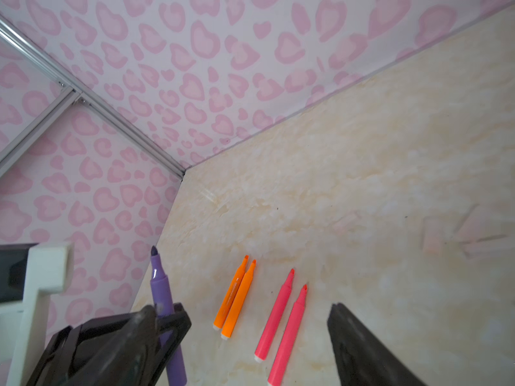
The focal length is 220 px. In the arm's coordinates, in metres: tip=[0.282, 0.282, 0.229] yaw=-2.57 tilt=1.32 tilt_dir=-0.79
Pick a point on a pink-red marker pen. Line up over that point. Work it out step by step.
Pink-red marker pen: pixel (267, 336)
Going straight down, the gripper lands at: (378, 373)
Error right in the image ~ -0.122 m
Error up in the image ~ 0.047 m
Image right, in the arm's axes = (cos(yaw), sin(yaw)) = (cos(-2.57), sin(-2.57)) = (-0.841, -0.541)
Image up, in the arm's axes = (-sin(yaw), cos(yaw)) = (0.541, -0.841)
Move = error right * image right + error up * image up = -0.122 * (-0.841, -0.541) + 0.047 * (0.541, -0.841) = (0.128, 0.026) m
Target = tip + move = (0.282, 0.282) + (0.128, 0.026) = (0.410, 0.308) m
Distance to move = sqrt(0.128**2 + 0.026**2) = 0.131 m
Lined up already (within 0.02 m)? 0.131 >= 0.02, so no
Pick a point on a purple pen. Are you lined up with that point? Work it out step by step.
Purple pen: pixel (160, 284)
Going straight down, the gripper lands at: (378, 373)
Error right in the image ~ -0.102 m
Error up in the image ~ 0.048 m
Image right, in the arm's axes = (cos(yaw), sin(yaw)) = (cos(-2.57), sin(-2.57)) = (-0.841, -0.541)
Image up, in the arm's axes = (-sin(yaw), cos(yaw)) = (0.541, -0.841)
Move = error right * image right + error up * image up = -0.102 * (-0.841, -0.541) + 0.048 * (0.541, -0.841) = (0.112, 0.015) m
Target = tip + move = (0.282, 0.282) + (0.112, 0.015) = (0.394, 0.297) m
Distance to move = sqrt(0.112**2 + 0.015**2) = 0.113 m
Lined up (within 0.02 m)? 0.113 >= 0.02, so no
